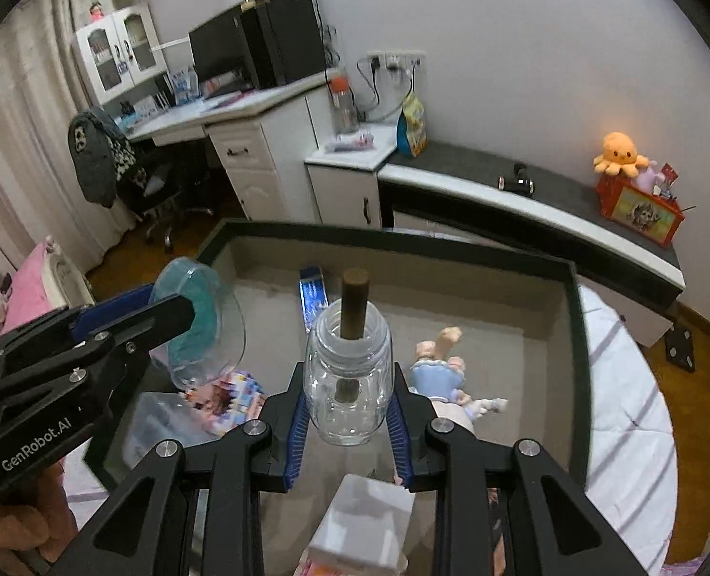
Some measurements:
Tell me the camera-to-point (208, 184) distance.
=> 164.9 cm
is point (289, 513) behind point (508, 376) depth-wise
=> nope
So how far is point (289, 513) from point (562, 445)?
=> 16.0 cm
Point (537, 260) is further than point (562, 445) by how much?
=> 5.7 cm
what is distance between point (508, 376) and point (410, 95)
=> 112.0 cm
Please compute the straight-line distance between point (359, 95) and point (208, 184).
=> 111.7 cm
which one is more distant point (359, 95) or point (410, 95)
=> point (359, 95)
